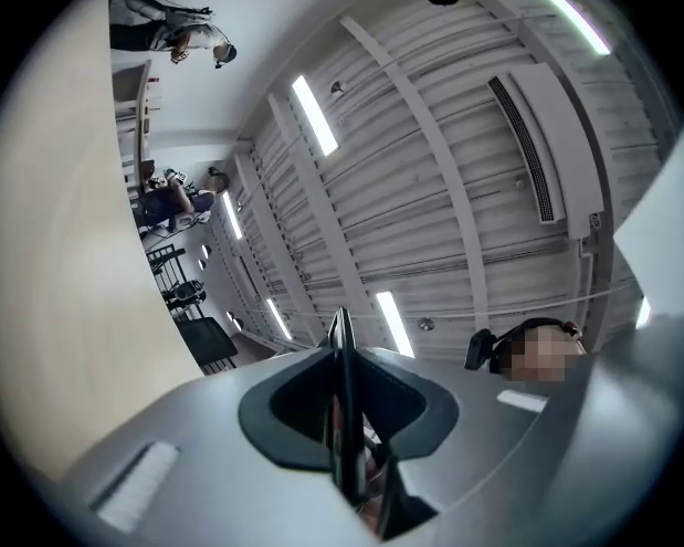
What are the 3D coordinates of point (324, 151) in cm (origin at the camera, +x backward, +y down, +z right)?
(-157.1, -133.7, -19.2)

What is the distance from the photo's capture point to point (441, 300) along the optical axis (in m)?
2.173

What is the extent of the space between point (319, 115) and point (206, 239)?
216.79 inches

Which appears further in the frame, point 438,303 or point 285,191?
point 285,191

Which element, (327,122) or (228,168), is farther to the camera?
(228,168)

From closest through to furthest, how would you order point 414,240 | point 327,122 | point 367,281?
point 327,122 < point 414,240 < point 367,281

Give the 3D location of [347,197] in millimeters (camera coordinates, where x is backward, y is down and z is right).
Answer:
(-2344, -1141, 84)

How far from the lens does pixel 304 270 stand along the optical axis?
3636 millimetres

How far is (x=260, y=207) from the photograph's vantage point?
3.270 m

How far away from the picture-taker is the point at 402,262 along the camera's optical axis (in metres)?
2.296

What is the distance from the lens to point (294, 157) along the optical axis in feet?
7.303

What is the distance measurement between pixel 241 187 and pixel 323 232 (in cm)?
318.5

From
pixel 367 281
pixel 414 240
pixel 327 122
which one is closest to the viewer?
pixel 327 122

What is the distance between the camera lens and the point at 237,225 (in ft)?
11.152

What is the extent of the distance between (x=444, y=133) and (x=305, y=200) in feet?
7.721

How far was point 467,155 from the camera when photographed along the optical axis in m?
1.310

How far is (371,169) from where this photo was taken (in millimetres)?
1973

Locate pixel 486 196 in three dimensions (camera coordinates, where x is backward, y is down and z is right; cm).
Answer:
(-137.0, -82.8, 157.9)

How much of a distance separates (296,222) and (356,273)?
1.578 metres

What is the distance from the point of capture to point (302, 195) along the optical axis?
110.31 inches

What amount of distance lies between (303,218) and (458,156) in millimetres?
2613

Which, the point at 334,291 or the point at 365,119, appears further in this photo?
the point at 334,291

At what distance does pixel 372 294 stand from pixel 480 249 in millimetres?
1768
